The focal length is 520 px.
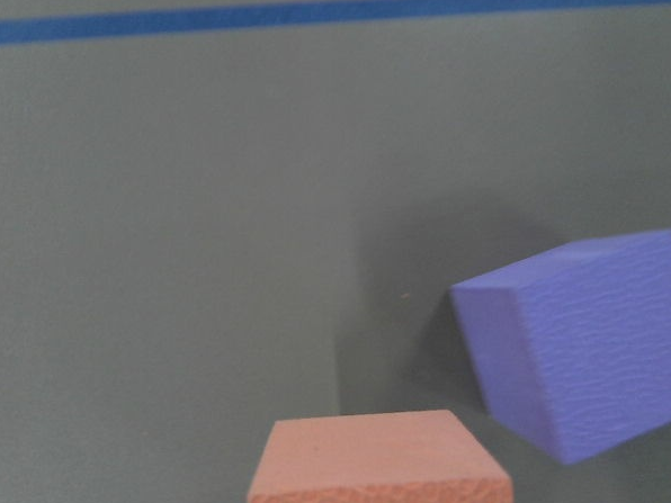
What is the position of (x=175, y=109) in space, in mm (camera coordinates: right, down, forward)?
(-73, -65, 239)

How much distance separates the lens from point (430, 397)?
0.749 ft

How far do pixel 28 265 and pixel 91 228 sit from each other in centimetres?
3.1

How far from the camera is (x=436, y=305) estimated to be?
232mm

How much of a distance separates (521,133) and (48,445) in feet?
0.82

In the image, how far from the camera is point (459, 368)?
0.752 feet

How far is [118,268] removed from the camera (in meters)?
0.23

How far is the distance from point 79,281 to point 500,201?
0.19 meters

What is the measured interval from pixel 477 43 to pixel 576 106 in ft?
0.18

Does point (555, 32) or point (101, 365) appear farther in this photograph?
point (555, 32)

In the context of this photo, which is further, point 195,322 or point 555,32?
point 555,32

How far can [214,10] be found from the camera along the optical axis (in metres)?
0.24

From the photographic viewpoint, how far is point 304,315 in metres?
0.23

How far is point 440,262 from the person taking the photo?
0.23m

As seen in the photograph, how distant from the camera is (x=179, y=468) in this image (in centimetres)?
22.4

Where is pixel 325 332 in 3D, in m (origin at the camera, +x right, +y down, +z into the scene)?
(-0.004, 0.036, 0.229)

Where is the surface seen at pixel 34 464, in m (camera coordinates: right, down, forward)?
(-0.127, 0.090, 0.220)

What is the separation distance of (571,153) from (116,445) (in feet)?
0.79

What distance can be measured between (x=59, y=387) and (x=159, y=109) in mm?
129

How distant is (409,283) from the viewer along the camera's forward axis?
0.765 ft
